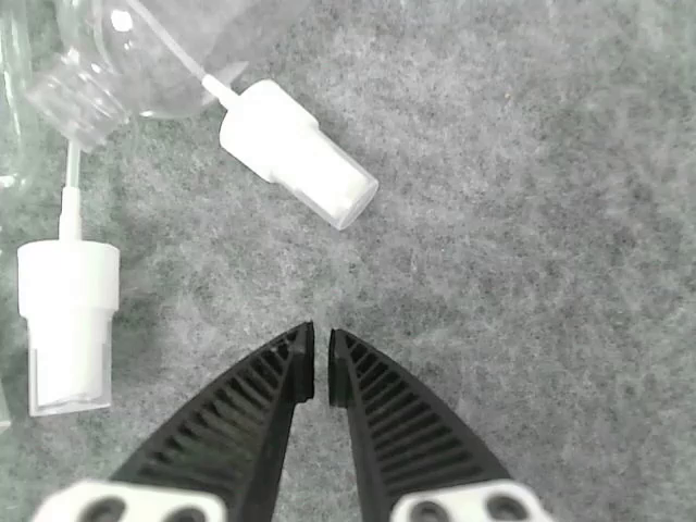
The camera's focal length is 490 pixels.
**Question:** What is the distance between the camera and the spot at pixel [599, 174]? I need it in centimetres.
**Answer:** 15.0 centimetres.

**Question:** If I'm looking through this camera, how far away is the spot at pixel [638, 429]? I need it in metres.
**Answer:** 0.141 metres.

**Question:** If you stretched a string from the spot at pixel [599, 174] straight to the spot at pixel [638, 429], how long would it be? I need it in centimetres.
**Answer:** 7.5 centimetres.

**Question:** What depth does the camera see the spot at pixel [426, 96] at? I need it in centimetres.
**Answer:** 15.5 centimetres.

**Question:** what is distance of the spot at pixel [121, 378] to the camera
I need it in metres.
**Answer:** 0.143 metres.

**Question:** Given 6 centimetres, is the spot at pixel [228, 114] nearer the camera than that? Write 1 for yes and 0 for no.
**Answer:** 0

